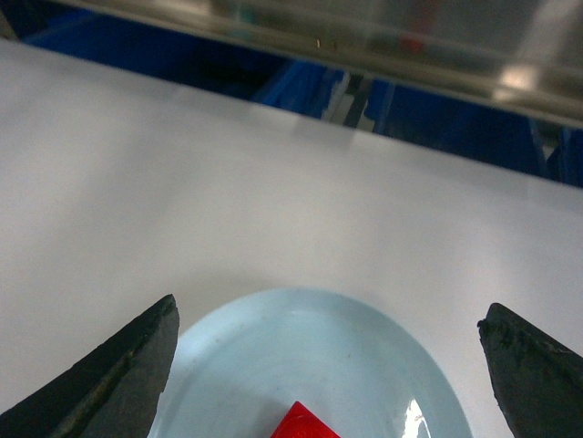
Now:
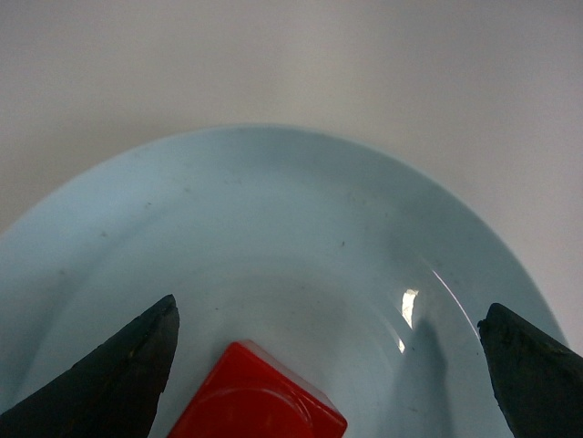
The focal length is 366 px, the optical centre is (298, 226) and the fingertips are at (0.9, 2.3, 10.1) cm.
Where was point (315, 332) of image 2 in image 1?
[332, 407]
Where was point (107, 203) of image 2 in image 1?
[221, 324]
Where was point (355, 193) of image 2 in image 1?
[357, 327]
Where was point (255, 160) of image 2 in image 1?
[302, 304]
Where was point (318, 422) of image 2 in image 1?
out of view
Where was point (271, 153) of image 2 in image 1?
[312, 302]
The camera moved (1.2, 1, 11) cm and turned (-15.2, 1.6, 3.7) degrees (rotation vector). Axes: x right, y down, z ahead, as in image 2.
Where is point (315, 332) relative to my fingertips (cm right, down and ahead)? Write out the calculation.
Match in image 1: (332, 407)
Lens distortion: small
Corrected for the turn = (332, 407) rotated by (15.2, -1.6, -3.7) degrees = (327, 296)
Disparity in y = 296 - 332 = -36 px
Pixels from centre = 296 - 226 = 70 px
Depth = (focal length × move down - pixels from centre × move ahead) / disparity = (366 × 1 - 70 × 11) / (-36) = (366 - 770) / (-36) = -404 / (-36) = 11.2 cm
Right of the camera = (x - centre x) × depth / focal length = (315 - 298) × 11.2 / 366 = 0.5 cm
Down from the camera = (y - centre y) × depth / focal length = (332 - 226) × 11.2 / 366 = 3.2 cm
Offset = (right, down, depth) - fingertips = (0.5, 3.2, 11.2) - (0.9, 2.3, 10.1) = (-0.4, 0.9, 1.1) cm
If I closed now, would that point be between the fingertips? maybe
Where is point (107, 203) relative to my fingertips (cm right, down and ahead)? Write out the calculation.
Match in image 1: (221, 324)
Lens distortion: small
Corrected for the turn = (221, 324) rotated by (15.2, -1.6, -3.7) degrees = (216, 230)
Disparity in x = 216 - 107 = 109 px
Pixels from centre = 216 - 298 = -82 px
Depth = (focal length × move right - pixels from centre × move ahead) / disparity = (366 × 1.2 - (-82) × 11) / 109 = (439.2 - (-902)) / 109 = 1341.2 / 109 = 12.3 cm
Right of the camera = (x - centre x) × depth / focal length = (107 - 298) × 12.3 / 366 = -6.4 cm
Down from the camera = (y - centre y) × depth / focal length = (203 - 226) × 12.3 / 366 = -0.8 cm
Offset = (right, down, depth) - fingertips = (-6.4, -0.8, 12.3) - (0.9, 2.3, 10.1) = (-7.3, -3.1, 2.2) cm
If I closed now, would that point be between the fingertips? no
